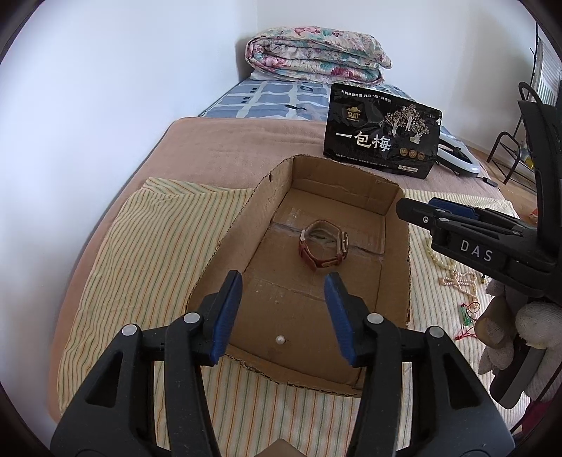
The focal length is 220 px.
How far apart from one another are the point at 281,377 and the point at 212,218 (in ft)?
0.73

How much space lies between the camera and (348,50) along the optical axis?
76.4cm

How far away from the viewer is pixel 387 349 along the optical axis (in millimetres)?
57

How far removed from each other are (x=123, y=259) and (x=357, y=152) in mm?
431

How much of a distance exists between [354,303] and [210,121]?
1.840 feet

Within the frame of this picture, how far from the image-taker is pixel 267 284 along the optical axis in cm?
22.8

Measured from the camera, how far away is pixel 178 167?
375 mm

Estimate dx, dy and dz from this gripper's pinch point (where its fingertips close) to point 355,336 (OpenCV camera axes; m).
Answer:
(0.028, 0.007, -0.062)

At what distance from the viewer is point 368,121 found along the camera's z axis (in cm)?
35.0

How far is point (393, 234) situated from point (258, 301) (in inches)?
7.11

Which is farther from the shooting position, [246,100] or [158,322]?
[246,100]

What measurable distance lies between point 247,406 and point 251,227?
19.1 cm

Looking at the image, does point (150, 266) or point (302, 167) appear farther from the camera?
point (302, 167)

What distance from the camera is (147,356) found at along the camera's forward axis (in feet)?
0.20

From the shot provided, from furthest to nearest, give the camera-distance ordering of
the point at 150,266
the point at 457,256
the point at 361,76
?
1. the point at 361,76
2. the point at 150,266
3. the point at 457,256

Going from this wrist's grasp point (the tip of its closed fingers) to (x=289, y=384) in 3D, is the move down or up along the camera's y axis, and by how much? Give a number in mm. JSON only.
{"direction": "down", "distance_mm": 76}

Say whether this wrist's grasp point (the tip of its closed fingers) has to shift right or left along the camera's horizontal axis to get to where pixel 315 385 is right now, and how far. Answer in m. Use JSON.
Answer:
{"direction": "right", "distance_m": 0.024}

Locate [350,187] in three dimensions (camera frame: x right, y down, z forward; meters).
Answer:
(0.098, -0.049, 0.299)

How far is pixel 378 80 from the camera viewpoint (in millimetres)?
881

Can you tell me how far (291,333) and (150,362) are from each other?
6.10 inches

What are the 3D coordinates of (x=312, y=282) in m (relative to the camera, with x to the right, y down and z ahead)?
(0.034, 0.067, 0.231)

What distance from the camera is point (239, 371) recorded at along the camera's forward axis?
0.17 m

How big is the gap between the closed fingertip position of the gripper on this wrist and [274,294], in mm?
100

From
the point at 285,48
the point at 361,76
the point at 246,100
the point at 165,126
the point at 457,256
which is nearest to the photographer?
the point at 457,256

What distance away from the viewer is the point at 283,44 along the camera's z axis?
2.584ft

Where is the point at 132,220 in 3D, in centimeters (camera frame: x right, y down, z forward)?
(-23.2, -0.1, 28.0)

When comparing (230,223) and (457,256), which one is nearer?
(457,256)
